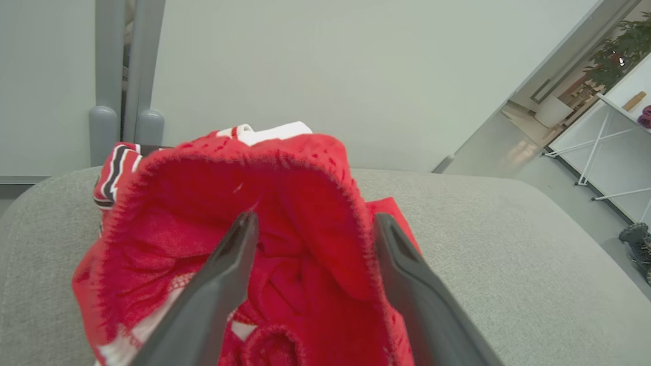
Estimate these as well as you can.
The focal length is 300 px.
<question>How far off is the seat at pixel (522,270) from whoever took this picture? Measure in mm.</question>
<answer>Approx. 432 millimetres</answer>
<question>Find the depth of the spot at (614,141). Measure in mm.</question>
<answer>Approx. 2877 millimetres</answer>
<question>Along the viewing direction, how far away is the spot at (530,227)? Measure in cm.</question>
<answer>Approx. 56.9 centimetres</answer>
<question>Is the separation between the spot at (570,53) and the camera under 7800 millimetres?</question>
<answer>Yes</answer>
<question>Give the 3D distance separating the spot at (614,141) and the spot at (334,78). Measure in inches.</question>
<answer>Approx. 138.6 inches</answer>
